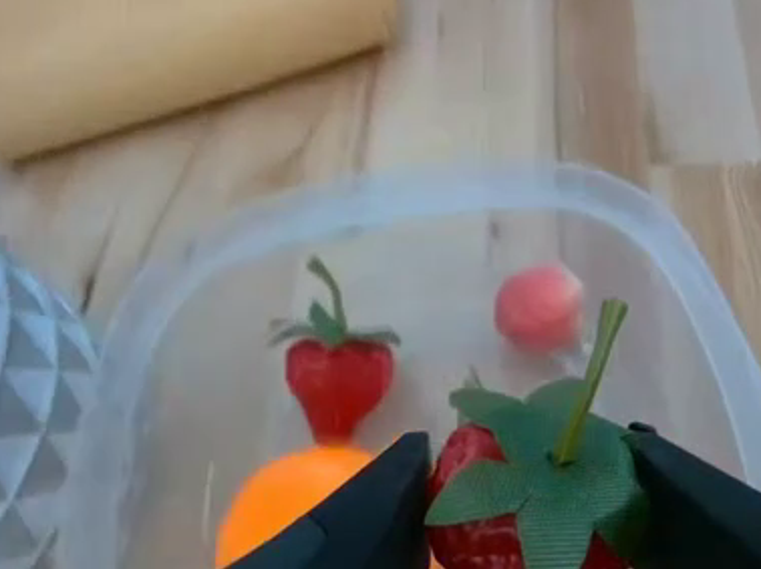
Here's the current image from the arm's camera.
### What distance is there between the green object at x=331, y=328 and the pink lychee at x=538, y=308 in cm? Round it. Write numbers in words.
six centimetres

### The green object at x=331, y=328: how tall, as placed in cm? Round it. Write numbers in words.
four centimetres

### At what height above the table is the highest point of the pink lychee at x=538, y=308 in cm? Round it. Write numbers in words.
three centimetres

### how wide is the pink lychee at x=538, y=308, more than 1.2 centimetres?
yes

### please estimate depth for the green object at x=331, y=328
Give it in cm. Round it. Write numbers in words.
nineteen centimetres

